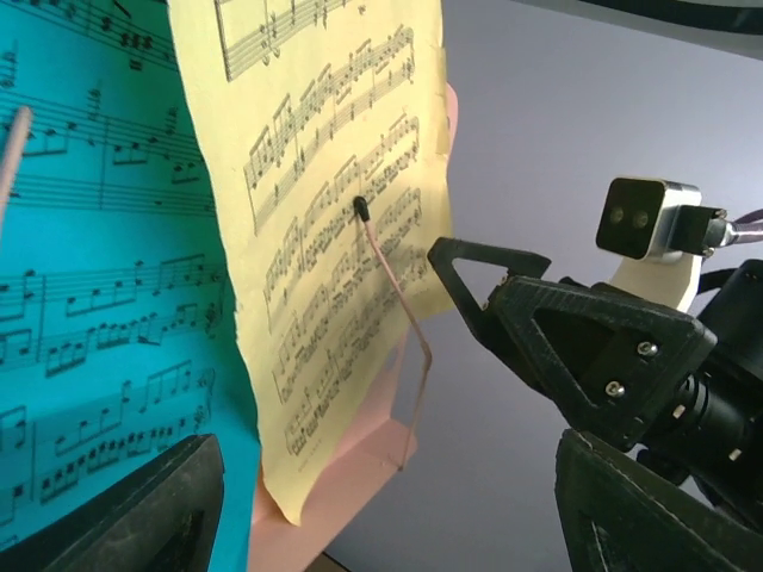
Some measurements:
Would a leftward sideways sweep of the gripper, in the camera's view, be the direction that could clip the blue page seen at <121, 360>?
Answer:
yes
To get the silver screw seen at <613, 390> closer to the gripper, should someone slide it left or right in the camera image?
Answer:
left
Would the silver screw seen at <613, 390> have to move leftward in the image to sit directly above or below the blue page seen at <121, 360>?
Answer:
yes
